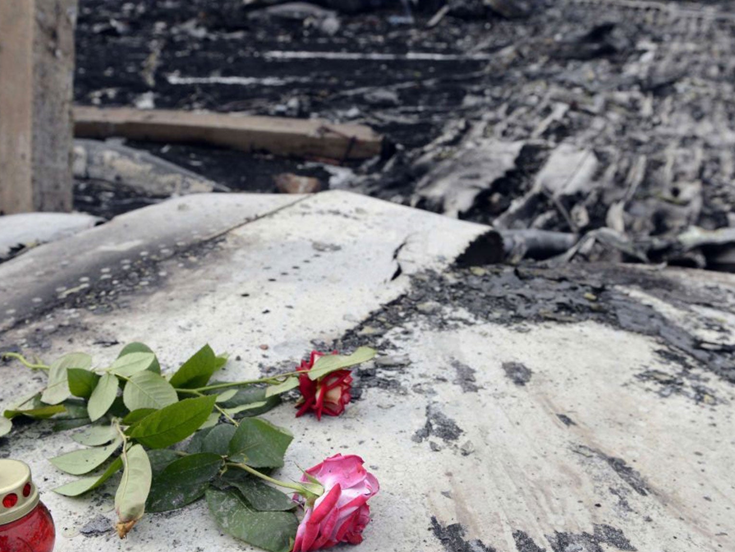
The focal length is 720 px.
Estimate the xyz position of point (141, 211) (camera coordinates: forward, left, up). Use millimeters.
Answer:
(2647, 828, 236)

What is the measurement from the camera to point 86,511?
121cm

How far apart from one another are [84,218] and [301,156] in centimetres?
208

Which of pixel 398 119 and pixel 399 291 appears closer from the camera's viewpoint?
pixel 399 291

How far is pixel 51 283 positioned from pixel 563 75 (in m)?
5.10

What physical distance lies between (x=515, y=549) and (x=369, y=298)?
0.98m

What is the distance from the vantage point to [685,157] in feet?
13.9

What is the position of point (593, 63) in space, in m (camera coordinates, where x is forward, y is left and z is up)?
(6.53, -2.05, 1.93)

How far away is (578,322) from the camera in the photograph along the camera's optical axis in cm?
210

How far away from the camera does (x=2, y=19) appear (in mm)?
2896

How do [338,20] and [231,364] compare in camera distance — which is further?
[338,20]

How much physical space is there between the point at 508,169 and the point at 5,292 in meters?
2.68

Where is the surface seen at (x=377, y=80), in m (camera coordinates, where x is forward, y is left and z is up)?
(6.47, -0.09, 1.76)

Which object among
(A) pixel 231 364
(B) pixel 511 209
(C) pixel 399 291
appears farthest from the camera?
(B) pixel 511 209

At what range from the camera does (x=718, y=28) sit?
799cm

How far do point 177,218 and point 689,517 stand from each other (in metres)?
1.89

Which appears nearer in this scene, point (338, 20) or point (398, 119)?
point (398, 119)

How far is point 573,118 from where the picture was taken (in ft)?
16.1

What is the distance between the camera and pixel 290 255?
2.30 meters

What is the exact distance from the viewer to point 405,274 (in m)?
2.24

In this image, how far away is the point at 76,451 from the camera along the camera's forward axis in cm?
131

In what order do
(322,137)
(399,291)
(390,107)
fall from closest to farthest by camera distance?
(399,291) < (322,137) < (390,107)

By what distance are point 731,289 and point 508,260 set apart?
2.65ft
